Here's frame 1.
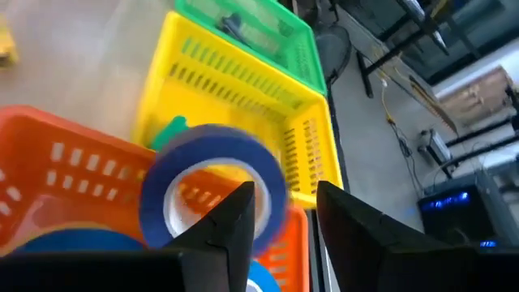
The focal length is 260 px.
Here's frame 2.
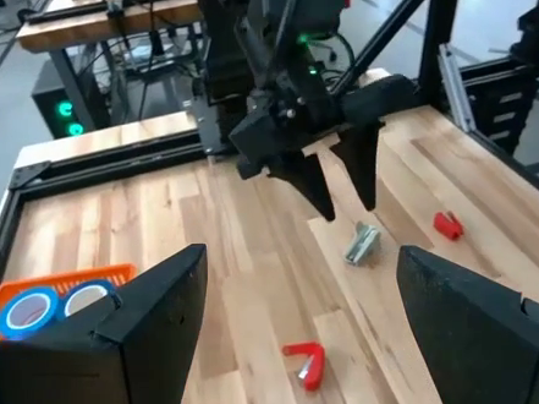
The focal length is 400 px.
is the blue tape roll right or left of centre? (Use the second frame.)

left

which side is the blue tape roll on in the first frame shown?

left

